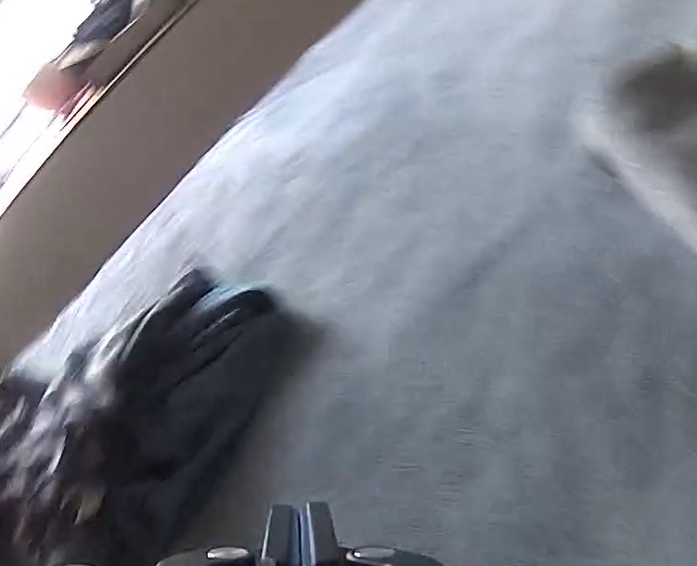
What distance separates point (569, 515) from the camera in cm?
29.9

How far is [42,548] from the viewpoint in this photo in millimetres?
463

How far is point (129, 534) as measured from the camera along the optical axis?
0.45m

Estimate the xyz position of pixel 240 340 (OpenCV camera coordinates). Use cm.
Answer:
(-8.2, 4.3, 52.0)

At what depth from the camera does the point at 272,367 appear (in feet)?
1.72

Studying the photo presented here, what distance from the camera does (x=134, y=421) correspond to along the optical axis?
1.595ft

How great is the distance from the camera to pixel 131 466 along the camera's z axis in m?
0.47

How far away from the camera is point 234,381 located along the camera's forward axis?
510mm

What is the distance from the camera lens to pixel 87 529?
0.46 meters

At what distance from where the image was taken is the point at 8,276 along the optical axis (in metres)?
1.88

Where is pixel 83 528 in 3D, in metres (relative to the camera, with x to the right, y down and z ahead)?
(-0.195, 0.176, 0.456)

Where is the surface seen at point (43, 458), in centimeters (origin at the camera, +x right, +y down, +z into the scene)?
(-23.6, 13.1, 48.3)
